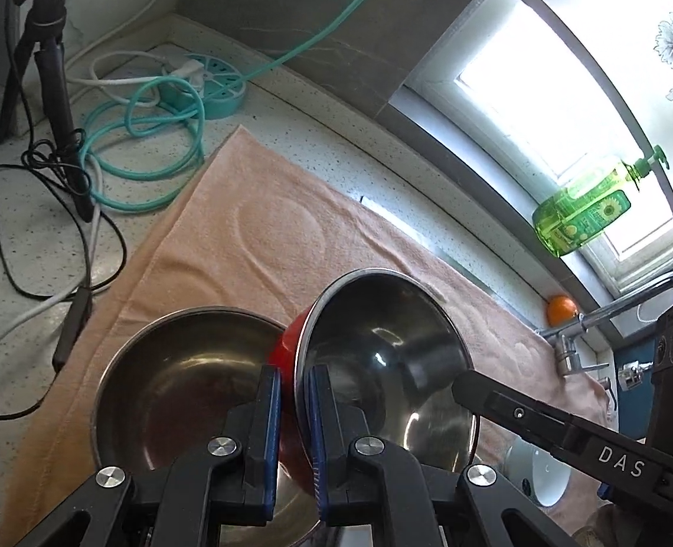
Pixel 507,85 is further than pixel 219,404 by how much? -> 32.7 centimeters.
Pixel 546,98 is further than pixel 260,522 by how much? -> 45.2 centimeters.
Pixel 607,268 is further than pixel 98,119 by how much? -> 40.4 centimeters.
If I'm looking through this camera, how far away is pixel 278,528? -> 17.3 centimeters.
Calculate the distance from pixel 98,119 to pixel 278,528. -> 42.3 centimeters.
